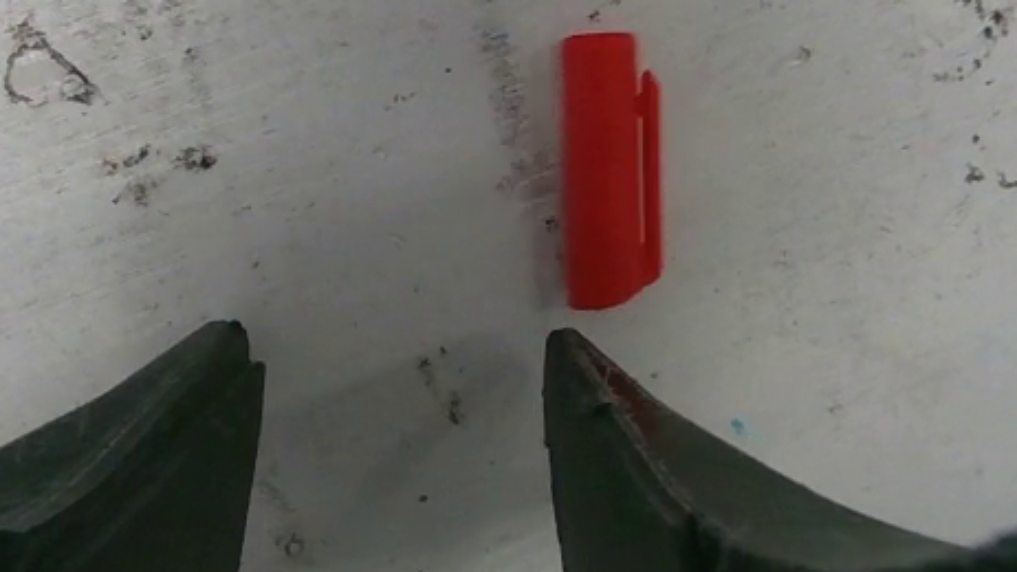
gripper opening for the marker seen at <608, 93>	0.016 m
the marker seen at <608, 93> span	0.044 m
